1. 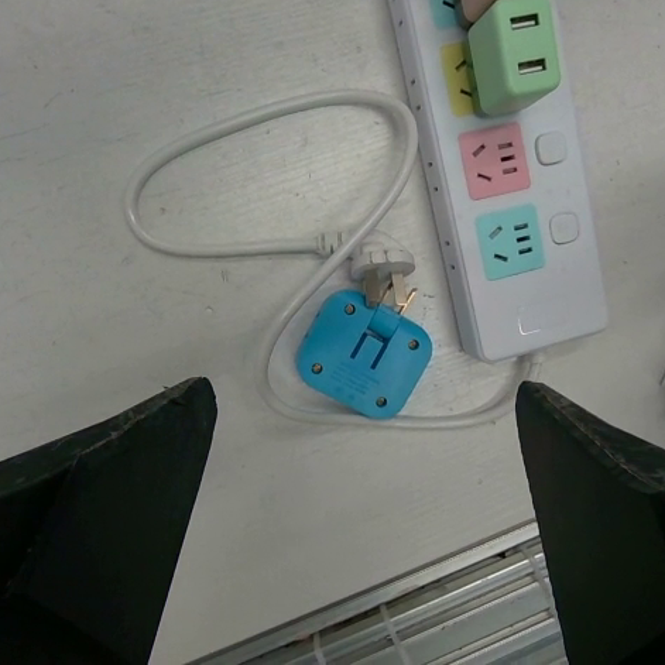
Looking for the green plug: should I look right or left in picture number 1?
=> right
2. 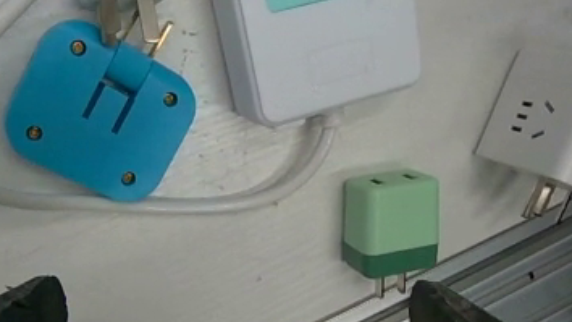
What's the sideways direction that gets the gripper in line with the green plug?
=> right
